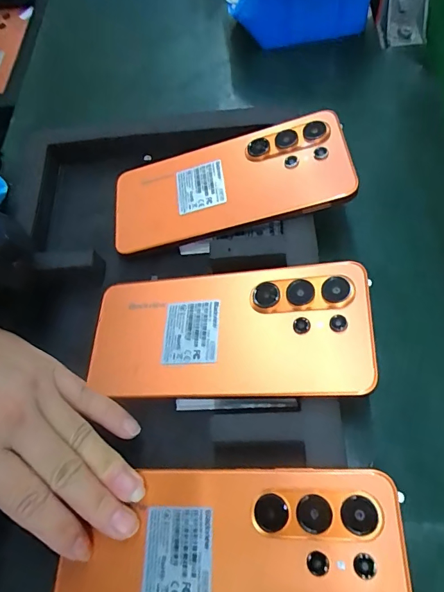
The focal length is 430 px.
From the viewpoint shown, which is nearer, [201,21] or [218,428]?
[218,428]

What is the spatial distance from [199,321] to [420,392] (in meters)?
0.141

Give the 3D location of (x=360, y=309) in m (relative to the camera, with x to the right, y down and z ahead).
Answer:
(0.075, 0.007, 0.233)

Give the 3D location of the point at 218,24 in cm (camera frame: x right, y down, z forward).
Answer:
(-0.4, -29.2, 46.0)

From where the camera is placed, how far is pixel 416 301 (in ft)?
0.946

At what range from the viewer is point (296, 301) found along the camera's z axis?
0.245 metres

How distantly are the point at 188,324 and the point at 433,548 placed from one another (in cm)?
17.6

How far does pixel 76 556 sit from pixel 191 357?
11.4 cm

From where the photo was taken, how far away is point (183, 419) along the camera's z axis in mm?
256

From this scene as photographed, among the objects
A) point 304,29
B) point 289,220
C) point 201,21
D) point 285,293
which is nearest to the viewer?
point 285,293

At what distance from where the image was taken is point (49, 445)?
0.214m

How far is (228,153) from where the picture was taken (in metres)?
0.309

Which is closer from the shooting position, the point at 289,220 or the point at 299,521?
the point at 299,521

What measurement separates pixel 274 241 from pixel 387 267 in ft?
0.281

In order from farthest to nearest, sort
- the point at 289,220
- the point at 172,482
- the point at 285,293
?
the point at 289,220 → the point at 285,293 → the point at 172,482

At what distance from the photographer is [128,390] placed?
0.822ft

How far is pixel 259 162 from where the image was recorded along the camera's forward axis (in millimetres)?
299

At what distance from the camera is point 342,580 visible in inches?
7.29

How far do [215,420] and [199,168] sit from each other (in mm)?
179

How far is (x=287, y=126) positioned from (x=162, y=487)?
0.807 ft

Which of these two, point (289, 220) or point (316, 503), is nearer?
point (316, 503)

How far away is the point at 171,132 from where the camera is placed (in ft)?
1.102

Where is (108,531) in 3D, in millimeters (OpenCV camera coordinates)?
(-56, 116, 211)
